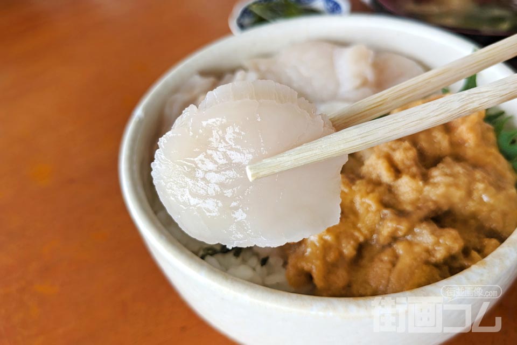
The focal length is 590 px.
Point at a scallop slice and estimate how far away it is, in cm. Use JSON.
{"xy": [224, 161], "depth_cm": 16.3}
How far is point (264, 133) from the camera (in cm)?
16.1
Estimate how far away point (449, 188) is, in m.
0.184
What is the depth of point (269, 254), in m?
0.203
